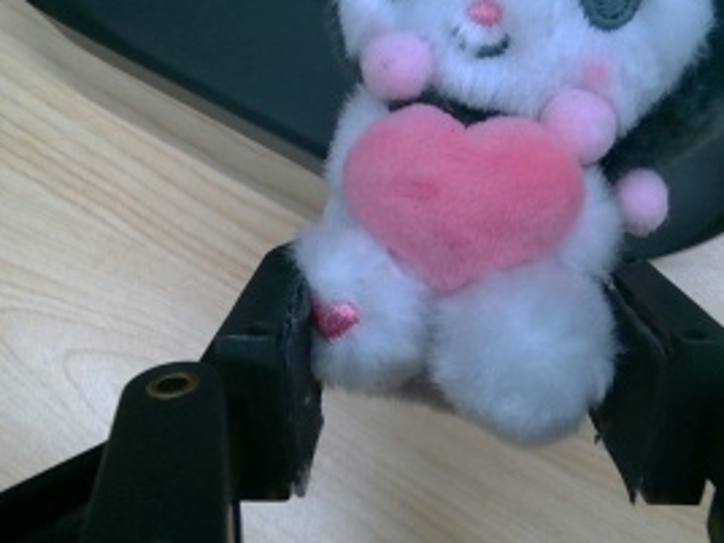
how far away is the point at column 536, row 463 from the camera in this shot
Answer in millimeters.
About 178 millimeters from the camera.
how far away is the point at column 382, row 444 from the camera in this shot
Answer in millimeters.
About 184 millimeters from the camera.
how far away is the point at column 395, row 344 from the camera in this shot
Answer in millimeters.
About 77 millimeters from the camera.
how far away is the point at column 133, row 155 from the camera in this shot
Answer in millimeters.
About 206 millimeters from the camera.
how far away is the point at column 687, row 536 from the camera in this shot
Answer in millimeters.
About 170 millimeters from the camera.
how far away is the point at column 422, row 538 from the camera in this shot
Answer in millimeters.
About 178 millimeters from the camera.
